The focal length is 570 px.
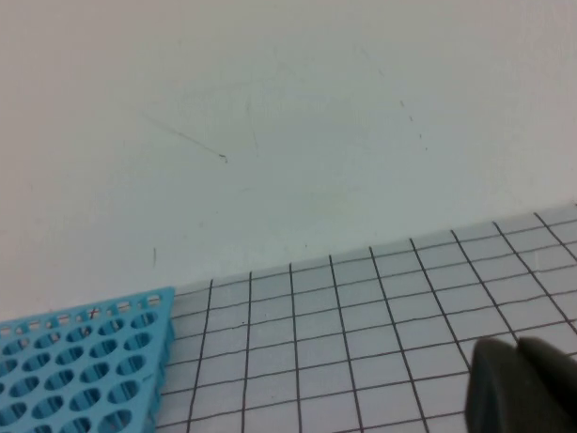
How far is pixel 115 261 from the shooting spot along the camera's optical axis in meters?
0.686

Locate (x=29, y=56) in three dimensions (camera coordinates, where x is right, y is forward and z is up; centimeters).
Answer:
(-26.1, 57.5, 16.1)

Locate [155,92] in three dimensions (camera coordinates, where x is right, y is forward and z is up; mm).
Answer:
(-140, 599, 131)

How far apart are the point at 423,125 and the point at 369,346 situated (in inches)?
9.98

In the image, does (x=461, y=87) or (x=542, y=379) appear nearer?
(x=542, y=379)

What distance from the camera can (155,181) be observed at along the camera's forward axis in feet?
2.111

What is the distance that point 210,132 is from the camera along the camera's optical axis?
0.622m

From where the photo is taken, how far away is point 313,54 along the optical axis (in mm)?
592

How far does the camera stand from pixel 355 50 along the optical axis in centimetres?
59.3

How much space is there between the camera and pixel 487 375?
0.335 feet

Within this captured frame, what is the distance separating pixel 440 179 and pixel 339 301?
18.8 cm

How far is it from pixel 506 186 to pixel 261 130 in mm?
296

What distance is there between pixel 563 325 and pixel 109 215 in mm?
487

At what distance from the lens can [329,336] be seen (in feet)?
1.860

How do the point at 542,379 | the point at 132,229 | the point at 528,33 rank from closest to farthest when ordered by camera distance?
1. the point at 542,379
2. the point at 528,33
3. the point at 132,229

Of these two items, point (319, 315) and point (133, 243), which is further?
point (133, 243)

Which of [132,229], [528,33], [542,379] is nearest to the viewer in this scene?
[542,379]

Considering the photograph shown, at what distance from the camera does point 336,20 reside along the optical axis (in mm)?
579

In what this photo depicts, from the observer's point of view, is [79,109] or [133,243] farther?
[133,243]

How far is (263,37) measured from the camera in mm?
581

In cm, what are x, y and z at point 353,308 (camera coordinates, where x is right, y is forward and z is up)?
(6.9, 59.9, -9.7)

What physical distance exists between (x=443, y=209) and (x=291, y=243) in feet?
0.609

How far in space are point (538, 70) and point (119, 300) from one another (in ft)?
1.674
